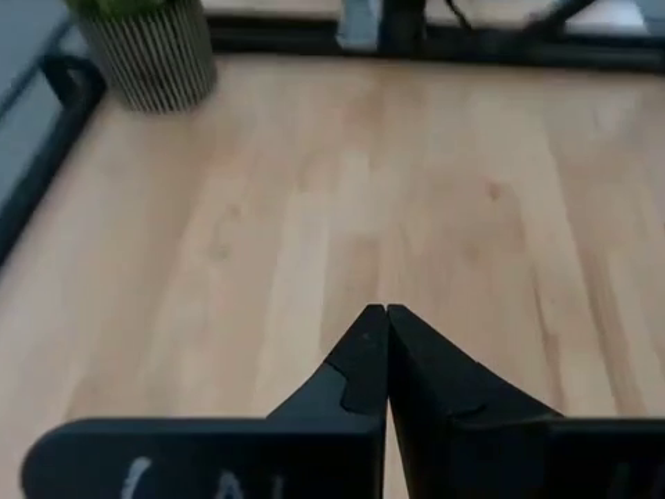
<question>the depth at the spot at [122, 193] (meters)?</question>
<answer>0.482</answer>
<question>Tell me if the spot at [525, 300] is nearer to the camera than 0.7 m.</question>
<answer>Yep</answer>
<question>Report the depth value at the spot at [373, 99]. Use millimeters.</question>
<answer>564</answer>
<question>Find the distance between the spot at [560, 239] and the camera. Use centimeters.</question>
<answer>43.3</answer>
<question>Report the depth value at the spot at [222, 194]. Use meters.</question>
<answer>0.478</answer>
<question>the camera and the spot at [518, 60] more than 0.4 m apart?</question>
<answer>Yep</answer>
